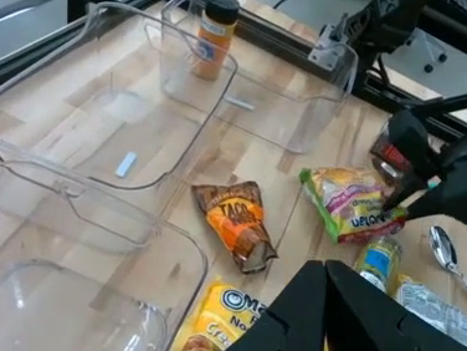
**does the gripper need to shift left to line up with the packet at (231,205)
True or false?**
True.

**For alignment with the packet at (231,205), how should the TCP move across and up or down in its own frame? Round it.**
8 centimetres to the left, 10 centimetres down.

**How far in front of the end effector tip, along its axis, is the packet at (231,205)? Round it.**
33 centimetres.

